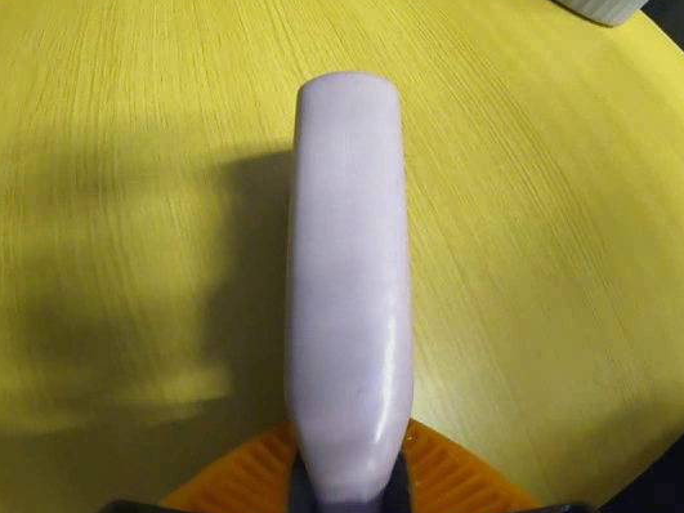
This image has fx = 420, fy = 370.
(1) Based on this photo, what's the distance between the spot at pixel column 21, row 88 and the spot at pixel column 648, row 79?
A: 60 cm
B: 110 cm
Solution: A: 60 cm
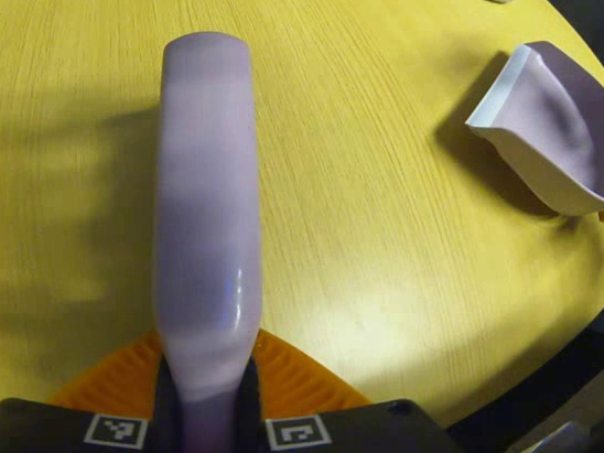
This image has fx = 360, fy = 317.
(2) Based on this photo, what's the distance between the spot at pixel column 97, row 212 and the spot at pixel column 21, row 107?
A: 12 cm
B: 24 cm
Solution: A: 12 cm
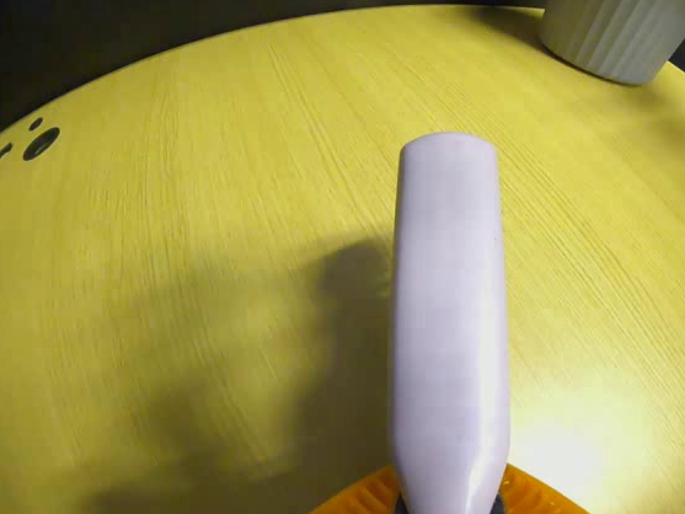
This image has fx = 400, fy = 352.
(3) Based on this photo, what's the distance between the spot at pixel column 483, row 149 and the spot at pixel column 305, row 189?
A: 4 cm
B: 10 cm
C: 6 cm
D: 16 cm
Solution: D: 16 cm
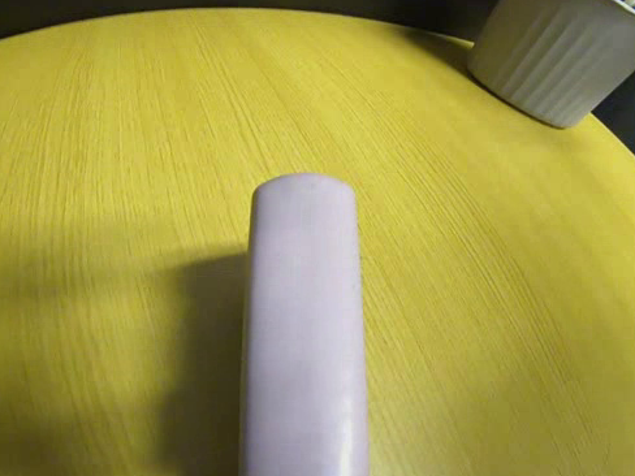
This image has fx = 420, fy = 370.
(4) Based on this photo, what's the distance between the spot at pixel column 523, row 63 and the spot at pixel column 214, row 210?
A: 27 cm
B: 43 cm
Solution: B: 43 cm
